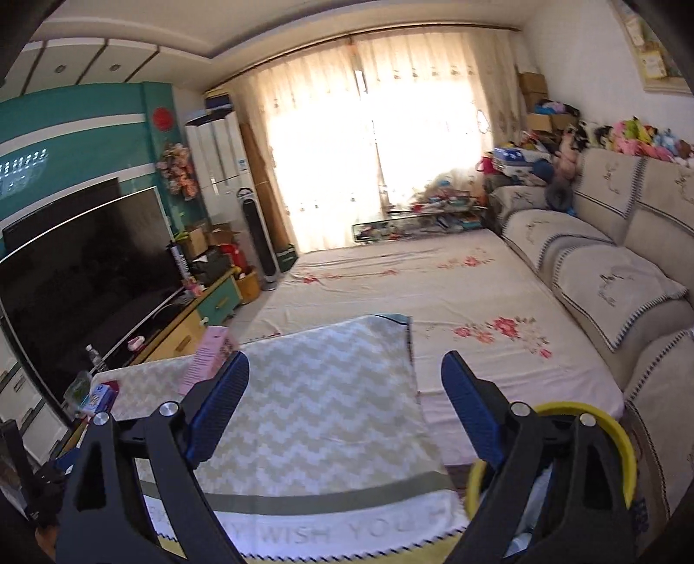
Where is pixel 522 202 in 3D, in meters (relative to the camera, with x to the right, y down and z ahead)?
(1.280, -0.587, 1.555)

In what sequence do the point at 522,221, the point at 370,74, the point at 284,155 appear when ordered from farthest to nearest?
the point at 284,155, the point at 370,74, the point at 522,221

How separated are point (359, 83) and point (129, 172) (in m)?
2.232

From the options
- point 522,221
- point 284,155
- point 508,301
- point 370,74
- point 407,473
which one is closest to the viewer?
point 407,473

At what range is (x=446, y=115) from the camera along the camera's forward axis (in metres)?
2.072

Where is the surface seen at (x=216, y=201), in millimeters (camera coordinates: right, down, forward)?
(-1226, -787, 2263)

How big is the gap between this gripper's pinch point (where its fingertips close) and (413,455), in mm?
175

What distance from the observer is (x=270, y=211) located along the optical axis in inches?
104.21

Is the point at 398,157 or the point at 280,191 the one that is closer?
the point at 398,157

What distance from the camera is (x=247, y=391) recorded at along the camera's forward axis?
13.42 inches

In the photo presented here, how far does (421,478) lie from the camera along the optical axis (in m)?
0.196

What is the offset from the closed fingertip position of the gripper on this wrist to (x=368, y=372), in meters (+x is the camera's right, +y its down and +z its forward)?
(0.028, 0.075, 0.195)

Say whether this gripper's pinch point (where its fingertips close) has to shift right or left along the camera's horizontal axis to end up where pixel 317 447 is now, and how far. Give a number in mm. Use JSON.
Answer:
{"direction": "left", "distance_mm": 31}

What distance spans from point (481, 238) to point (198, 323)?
2.276 m

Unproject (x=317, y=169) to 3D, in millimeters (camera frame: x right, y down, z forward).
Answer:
(-279, -1166, 2557)

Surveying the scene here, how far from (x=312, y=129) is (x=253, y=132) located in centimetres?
67.4

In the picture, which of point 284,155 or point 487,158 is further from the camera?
point 284,155

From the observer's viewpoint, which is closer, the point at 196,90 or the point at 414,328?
the point at 414,328

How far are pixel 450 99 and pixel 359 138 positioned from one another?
101.5 cm

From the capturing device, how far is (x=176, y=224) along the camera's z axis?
6.702 feet

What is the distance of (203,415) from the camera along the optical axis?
0.242 ft

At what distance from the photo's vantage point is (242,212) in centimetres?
224.7

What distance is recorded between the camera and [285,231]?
2.830 metres

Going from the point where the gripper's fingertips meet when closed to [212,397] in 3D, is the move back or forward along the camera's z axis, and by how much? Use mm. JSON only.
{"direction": "back", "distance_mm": 46}

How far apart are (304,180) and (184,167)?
1.241m

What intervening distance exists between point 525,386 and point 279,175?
2789 millimetres

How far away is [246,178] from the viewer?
2.320 meters
